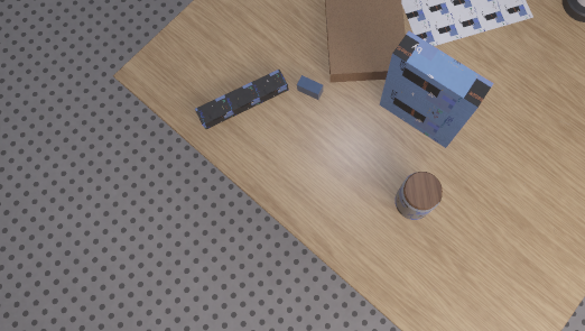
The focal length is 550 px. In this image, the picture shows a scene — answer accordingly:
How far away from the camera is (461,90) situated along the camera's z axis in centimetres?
93.4

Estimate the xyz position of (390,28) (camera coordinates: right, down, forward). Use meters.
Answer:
(0.225, -0.315, 1.223)

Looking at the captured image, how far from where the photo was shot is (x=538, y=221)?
1.153 m

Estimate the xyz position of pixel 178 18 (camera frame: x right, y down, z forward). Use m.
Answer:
(-0.270, -0.352, 1.320)

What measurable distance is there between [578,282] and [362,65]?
657 mm

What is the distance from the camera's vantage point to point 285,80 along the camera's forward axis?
1226 millimetres

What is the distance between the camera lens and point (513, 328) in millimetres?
1110

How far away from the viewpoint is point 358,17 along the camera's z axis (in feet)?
4.050

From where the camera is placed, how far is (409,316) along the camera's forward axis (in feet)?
3.712

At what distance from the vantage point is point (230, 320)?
1848mm

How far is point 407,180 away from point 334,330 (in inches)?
36.20

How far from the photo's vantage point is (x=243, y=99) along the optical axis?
1.223 metres

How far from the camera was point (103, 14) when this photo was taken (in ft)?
6.993

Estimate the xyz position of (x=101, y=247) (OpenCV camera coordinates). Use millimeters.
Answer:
(-635, 270, 1932)
